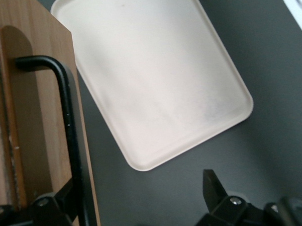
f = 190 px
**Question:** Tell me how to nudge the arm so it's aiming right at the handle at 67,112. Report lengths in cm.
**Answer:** left: 4.5; up: 5.5

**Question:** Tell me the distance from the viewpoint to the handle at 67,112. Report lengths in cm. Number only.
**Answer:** 11.7

